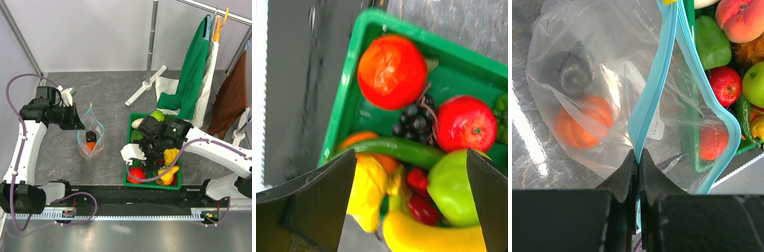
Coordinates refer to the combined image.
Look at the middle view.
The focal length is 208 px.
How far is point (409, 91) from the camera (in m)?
0.22
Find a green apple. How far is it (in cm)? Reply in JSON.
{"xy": [450, 183], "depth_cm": 18.5}
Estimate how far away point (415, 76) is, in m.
0.21
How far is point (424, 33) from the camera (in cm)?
20.4
